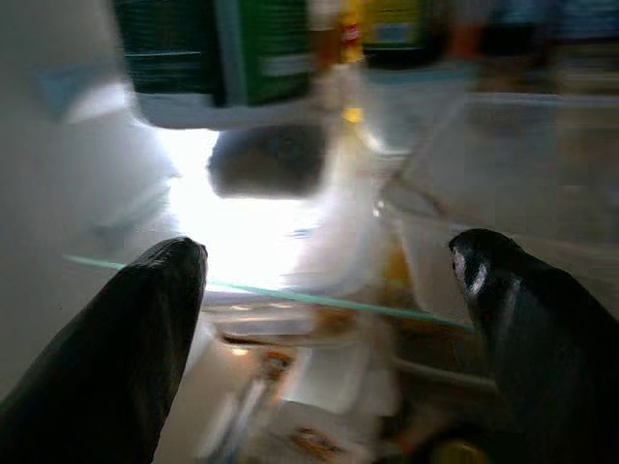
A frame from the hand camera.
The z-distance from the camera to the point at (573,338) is 6.1 cm.
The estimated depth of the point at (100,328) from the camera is 6.0 cm.
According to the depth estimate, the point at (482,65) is 25.6 cm from the camera.
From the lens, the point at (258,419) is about 28.4 cm away.
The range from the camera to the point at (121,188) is 22.0 cm.
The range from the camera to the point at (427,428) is 27.0 cm.
